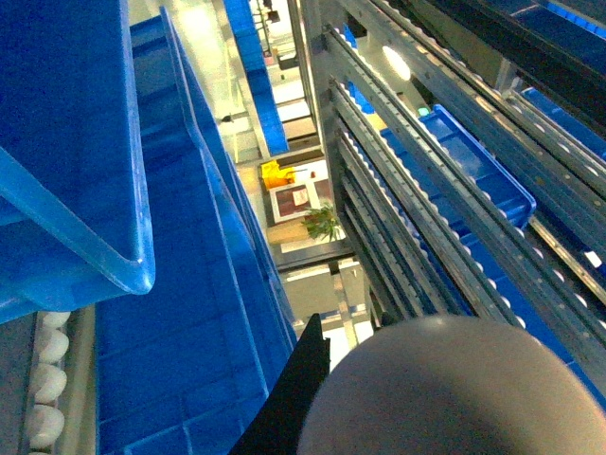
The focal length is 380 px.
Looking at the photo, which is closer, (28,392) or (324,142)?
(28,392)

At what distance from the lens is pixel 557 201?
36.9 centimetres

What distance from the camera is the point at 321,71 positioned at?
94.0cm

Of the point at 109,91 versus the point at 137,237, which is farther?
the point at 109,91

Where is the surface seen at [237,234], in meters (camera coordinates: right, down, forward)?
(-0.145, -0.002, 0.738)

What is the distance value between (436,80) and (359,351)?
0.47 meters

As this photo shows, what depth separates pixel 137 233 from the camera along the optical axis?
0.16m

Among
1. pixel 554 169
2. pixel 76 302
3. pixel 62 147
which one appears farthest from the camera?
pixel 554 169

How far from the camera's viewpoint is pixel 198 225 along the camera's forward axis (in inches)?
18.40

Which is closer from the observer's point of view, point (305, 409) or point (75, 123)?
point (305, 409)

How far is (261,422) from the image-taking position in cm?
9.0

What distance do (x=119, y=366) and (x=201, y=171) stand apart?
0.27 metres

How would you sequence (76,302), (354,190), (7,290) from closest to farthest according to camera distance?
1. (7,290)
2. (76,302)
3. (354,190)

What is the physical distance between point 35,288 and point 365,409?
0.11 metres

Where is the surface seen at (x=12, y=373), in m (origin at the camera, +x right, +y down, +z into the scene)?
(-0.228, 0.106, 0.288)

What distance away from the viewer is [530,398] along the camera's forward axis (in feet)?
0.23

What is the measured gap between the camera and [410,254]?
899 mm

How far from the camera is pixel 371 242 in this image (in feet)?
4.09

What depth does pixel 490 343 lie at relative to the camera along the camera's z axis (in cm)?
8.1

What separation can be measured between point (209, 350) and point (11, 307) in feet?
0.82

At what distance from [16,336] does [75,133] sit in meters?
0.20

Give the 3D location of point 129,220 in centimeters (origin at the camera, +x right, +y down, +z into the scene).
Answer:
(-7.9, -0.7, 16.3)

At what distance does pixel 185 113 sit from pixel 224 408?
428 millimetres
